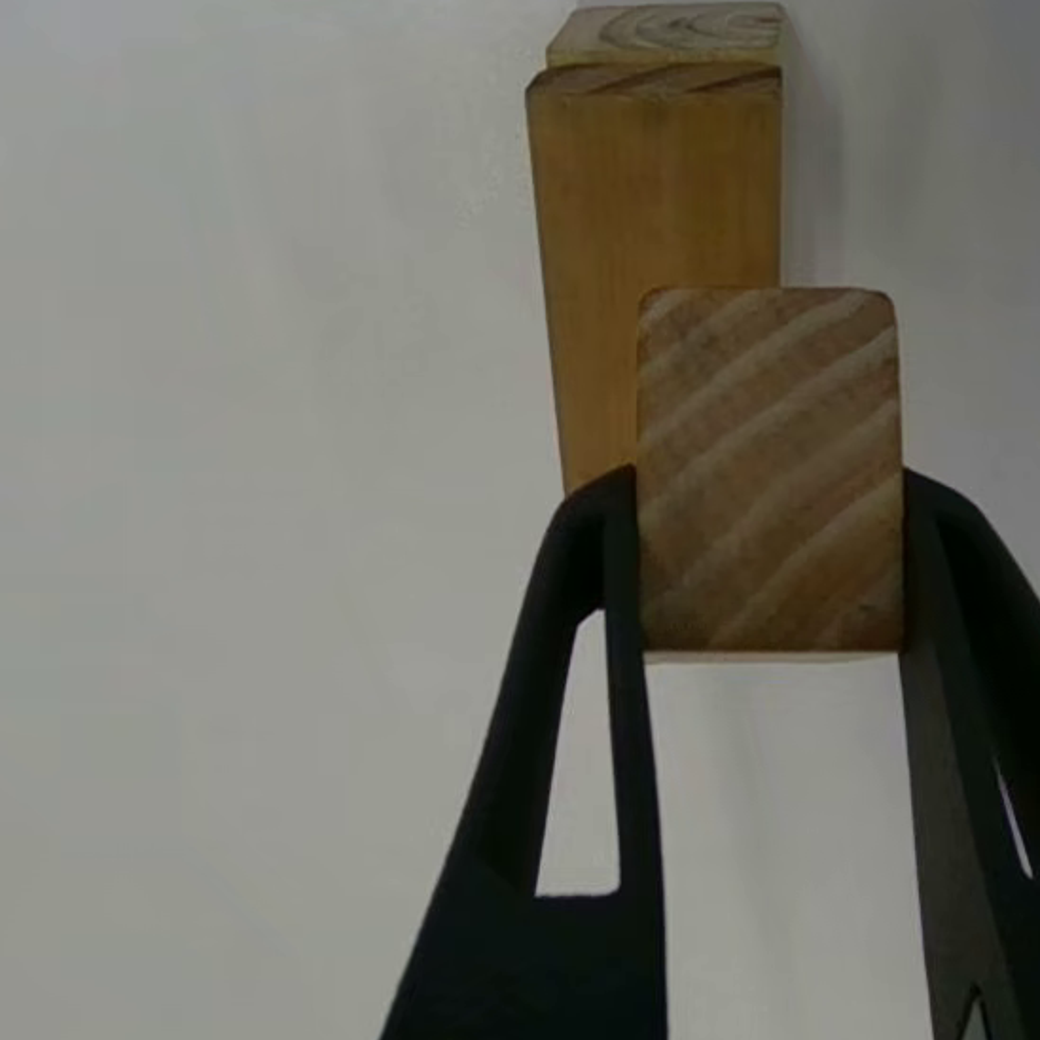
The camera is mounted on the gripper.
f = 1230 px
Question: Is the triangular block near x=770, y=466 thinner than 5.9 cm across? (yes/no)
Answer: yes

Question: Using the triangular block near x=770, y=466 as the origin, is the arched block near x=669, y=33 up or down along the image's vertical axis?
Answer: up

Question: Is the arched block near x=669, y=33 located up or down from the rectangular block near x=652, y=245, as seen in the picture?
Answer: up

